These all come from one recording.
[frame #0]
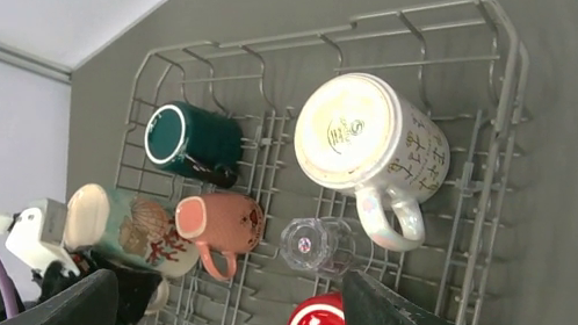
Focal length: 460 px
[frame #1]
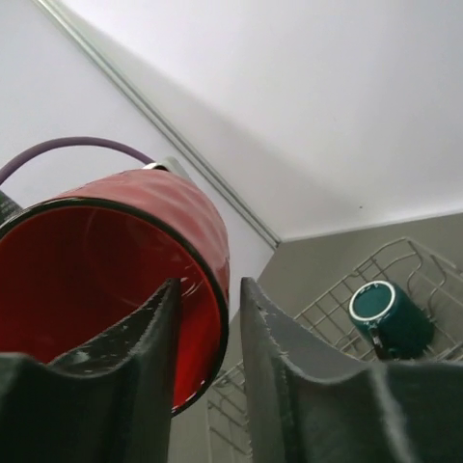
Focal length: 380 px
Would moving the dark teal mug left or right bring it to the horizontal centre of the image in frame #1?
Left
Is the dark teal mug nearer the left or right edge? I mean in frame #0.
Left
